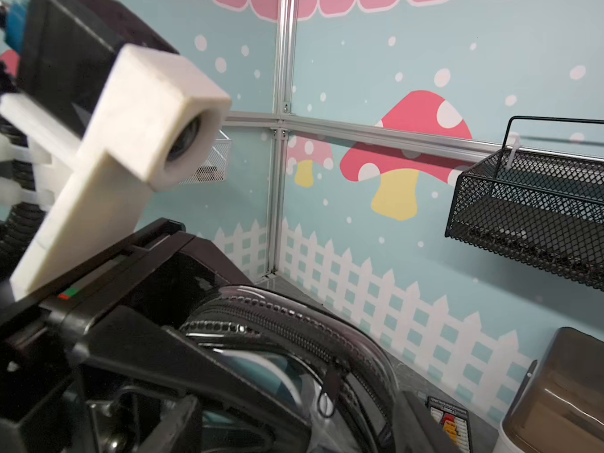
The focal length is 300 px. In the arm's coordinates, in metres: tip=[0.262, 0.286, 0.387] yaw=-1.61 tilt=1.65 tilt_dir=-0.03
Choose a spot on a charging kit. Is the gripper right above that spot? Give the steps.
Charging kit: pixel (233, 434)
Where the gripper would land: (293, 434)
Gap right in the image: about -0.020 m
Gap up in the image: about 0.004 m
Image right, in the arm's axes = (cos(yaw), sin(yaw)) = (cos(-1.61), sin(-1.61)) = (-0.039, -0.999)
Image up, in the arm's axes = (-sin(yaw), cos(yaw)) = (0.999, -0.039)
Move = gap right * image right + gap up * image up = -0.020 * (-0.039, -0.999) + 0.004 * (0.999, -0.039) = (0.005, 0.020) m
New position = tip + move = (0.262, 0.286) + (0.005, 0.020) = (0.267, 0.306) m
Distance to move = sqrt(0.005^2 + 0.020^2) = 0.021 m
Lined up (within 0.02 m)? 0.021 >= 0.02, so no
